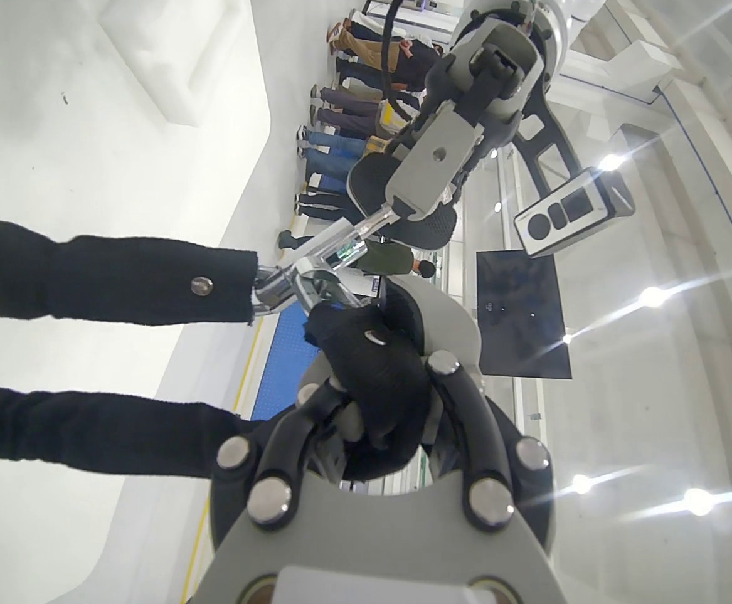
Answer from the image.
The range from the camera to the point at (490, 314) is 3.12 meters.
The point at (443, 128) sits 0.12 meters from the camera.
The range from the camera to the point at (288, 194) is 3.31 meters.
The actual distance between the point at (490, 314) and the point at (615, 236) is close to 1.67 meters.
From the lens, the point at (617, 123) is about 3.30 meters away.
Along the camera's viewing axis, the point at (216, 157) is 0.59 meters out.
